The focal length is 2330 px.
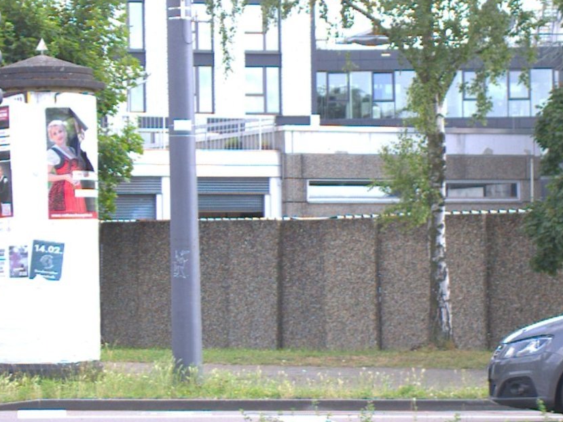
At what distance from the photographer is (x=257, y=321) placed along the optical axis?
41.5m

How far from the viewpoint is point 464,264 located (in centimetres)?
3660

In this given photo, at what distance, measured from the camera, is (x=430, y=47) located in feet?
113

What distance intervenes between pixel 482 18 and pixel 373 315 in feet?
23.1

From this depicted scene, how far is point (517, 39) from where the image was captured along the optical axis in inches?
1306

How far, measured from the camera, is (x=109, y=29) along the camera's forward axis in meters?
41.8

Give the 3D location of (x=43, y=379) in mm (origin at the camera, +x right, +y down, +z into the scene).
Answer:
(-2644, 1866, 25784)

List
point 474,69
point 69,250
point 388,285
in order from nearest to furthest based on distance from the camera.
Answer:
1. point 69,250
2. point 474,69
3. point 388,285

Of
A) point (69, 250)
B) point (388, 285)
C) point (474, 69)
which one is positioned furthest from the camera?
point (388, 285)

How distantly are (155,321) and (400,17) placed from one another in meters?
10.6

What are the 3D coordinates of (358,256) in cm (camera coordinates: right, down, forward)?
(133, 78, 4038)

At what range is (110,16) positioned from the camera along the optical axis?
42.5m

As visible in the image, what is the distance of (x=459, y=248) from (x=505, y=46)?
3.47 m

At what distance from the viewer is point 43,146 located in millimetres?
30178

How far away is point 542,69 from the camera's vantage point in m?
34.8

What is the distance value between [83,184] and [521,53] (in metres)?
7.86

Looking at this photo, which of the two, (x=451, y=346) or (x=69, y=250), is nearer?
(x=69, y=250)

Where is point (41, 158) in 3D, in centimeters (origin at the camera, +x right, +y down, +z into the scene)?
(-312, -69, 3017)

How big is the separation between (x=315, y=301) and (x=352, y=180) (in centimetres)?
2176

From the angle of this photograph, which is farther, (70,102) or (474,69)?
(474,69)

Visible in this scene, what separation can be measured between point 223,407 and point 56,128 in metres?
6.40

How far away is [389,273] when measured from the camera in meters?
40.1

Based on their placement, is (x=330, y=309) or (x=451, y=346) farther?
(x=330, y=309)
